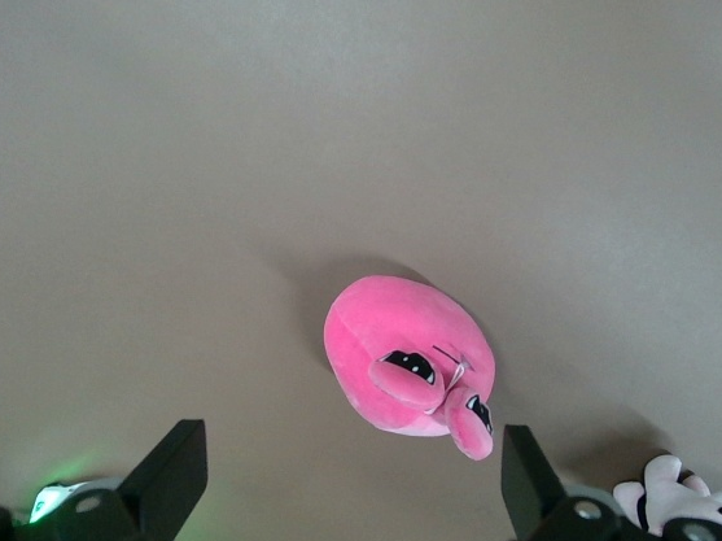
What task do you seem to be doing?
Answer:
I seem to be reaching with an open gripper to pick up the pink plush toy.
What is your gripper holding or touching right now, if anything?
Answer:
Nothing, it's empty
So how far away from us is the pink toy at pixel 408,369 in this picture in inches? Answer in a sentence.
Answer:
The estimated depth of the pink toy at pixel 408,369 from the camera is 16.1 in.
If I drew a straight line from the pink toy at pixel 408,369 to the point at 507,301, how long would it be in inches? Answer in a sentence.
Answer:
The estimated distance from the point at 507,301 to the pink toy at pixel 408,369 is 7.8 in.
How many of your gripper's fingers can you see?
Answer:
Two fingers
